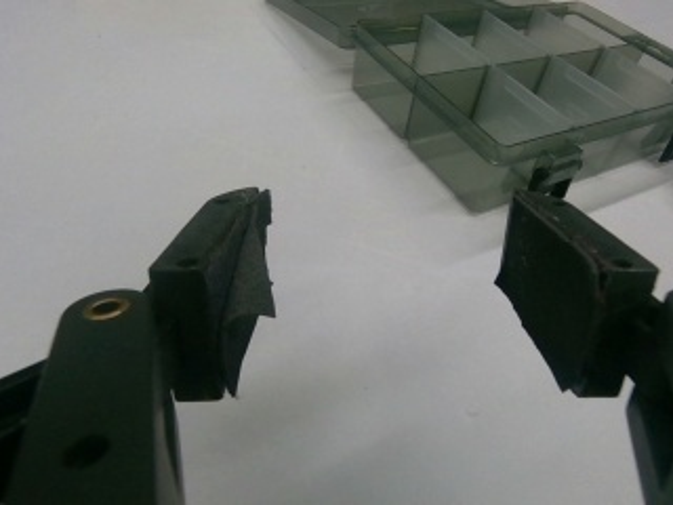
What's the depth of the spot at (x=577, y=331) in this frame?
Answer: Maybe 8.0 cm.
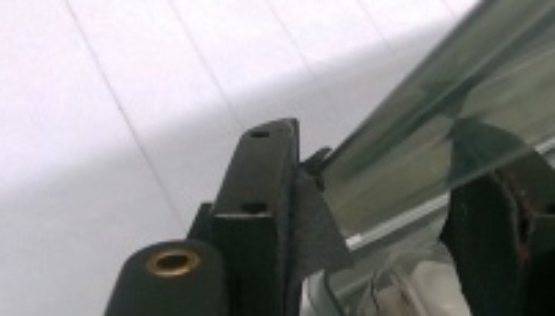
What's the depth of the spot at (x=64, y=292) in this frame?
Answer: Maybe 16.5 cm.
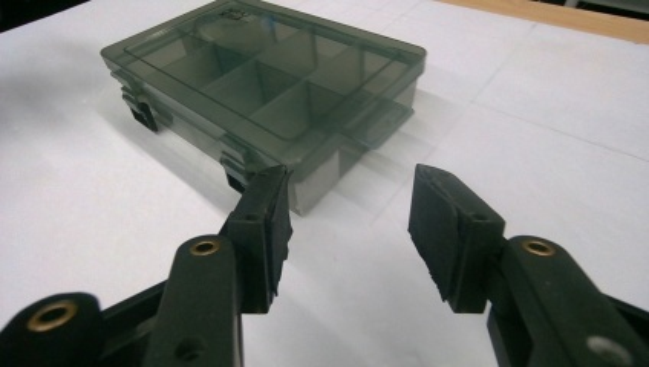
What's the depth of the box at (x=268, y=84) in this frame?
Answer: Maybe 23.0 cm.
